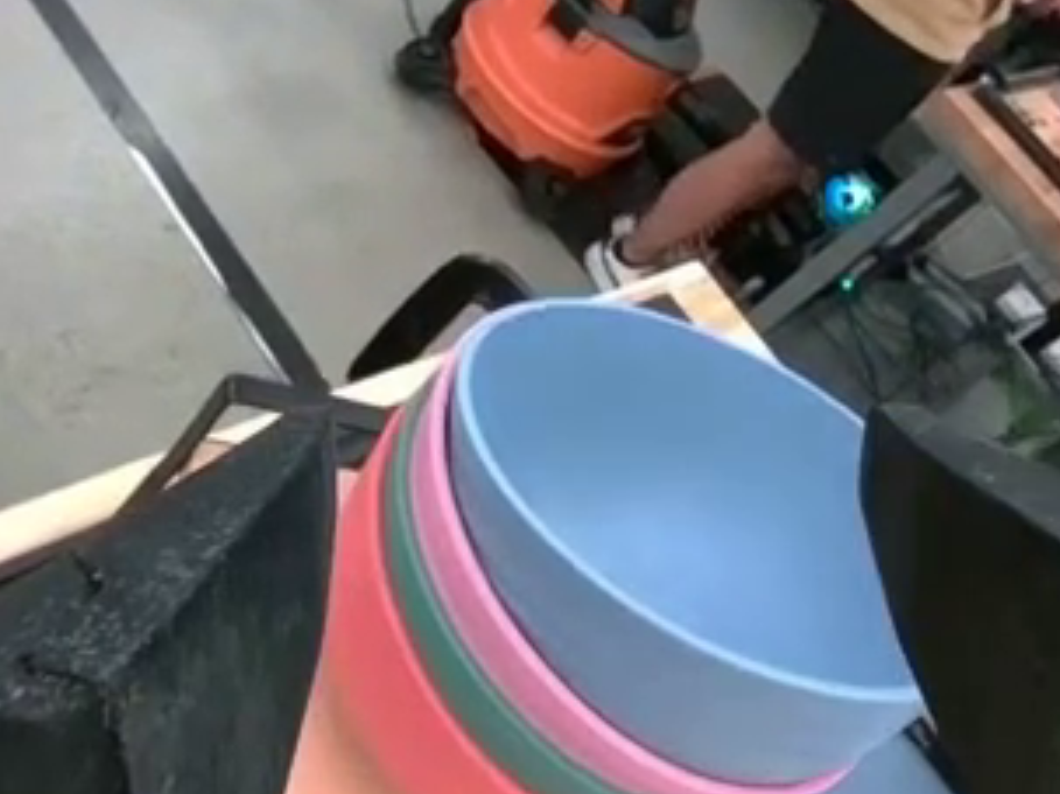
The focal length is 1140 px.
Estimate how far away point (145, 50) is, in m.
1.930
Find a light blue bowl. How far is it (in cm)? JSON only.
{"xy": [655, 463], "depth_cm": 33.5}
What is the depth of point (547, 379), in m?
0.308
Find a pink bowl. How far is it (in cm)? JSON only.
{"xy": [596, 743], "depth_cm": 24.1}
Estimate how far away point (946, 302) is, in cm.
276.8
